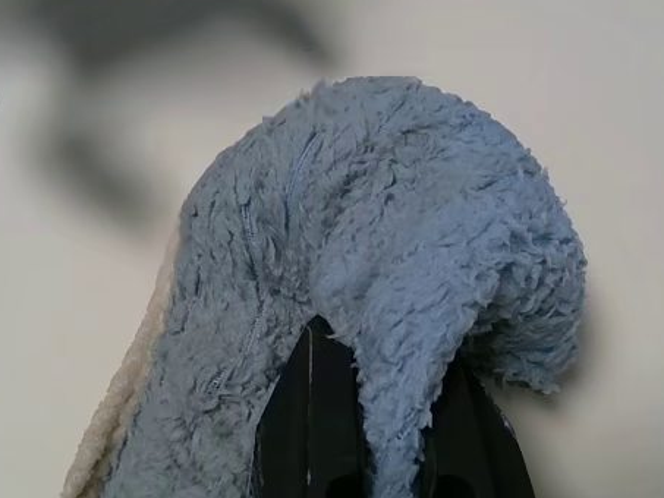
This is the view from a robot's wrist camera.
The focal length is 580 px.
Input: How far away does the spot at pixel <222, 276> sit from the point where this was shot? Report lengths in cm. Return JSON.
Output: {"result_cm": 12.6}
Input: Compared to the spot at pixel <417, 421>, how much farther from the lens is the spot at pixel <246, 183>? Report lengths in cm. Return JSON.
Output: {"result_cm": 4.0}
Input: What distance separates the spot at pixel <154, 448> from the camera? Report lengths in cm. Return JSON.
Output: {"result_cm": 11.6}
